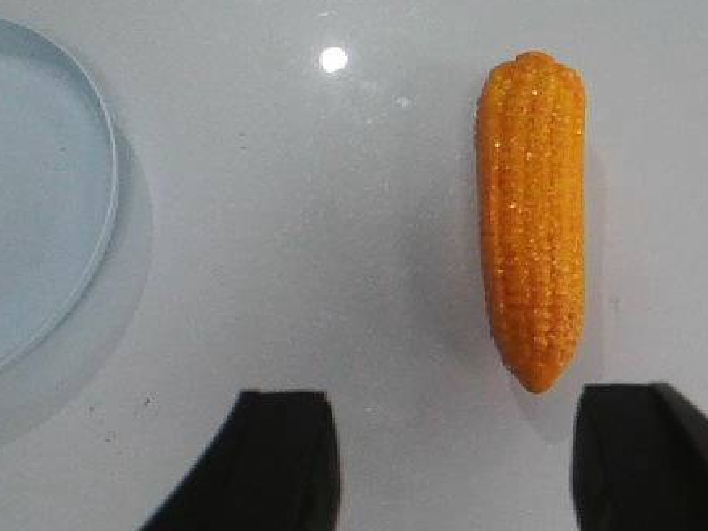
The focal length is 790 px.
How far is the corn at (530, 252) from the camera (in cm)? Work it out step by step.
Physical size ≈ 13.6 cm
Edge pixels: (530, 52), (530, 389)
Apparent size = 389 - 52 = 337 px
Distance from the camera = focal length * physical size / apparent size = 790 * 13.6 / 337 = 31.9 cm
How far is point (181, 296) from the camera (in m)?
0.348
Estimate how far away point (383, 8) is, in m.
0.384
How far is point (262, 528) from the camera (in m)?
0.084
